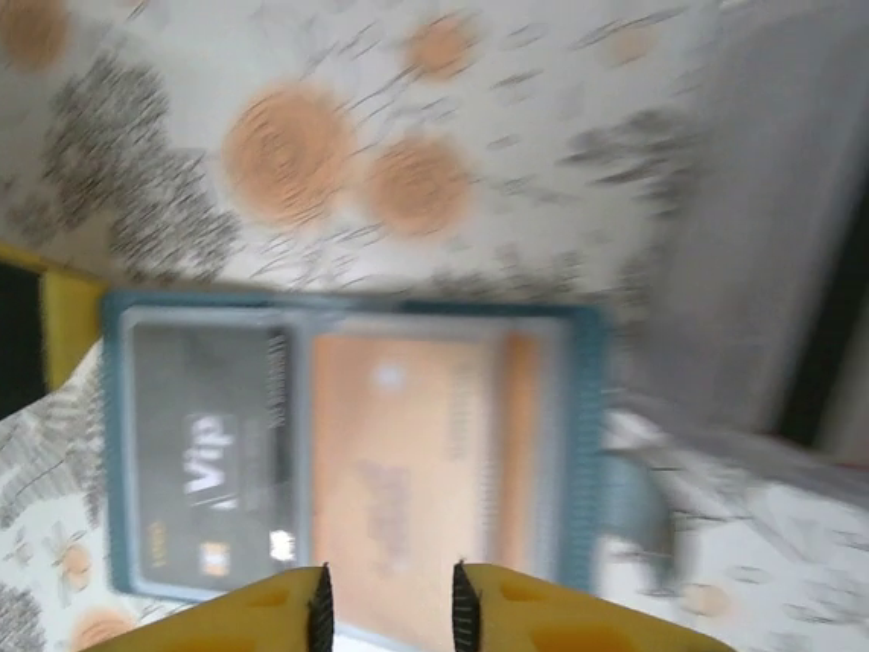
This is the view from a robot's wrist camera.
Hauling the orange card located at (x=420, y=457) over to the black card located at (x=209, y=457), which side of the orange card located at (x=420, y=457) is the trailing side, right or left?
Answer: right
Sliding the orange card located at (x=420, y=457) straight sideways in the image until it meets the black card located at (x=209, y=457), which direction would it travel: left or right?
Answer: left
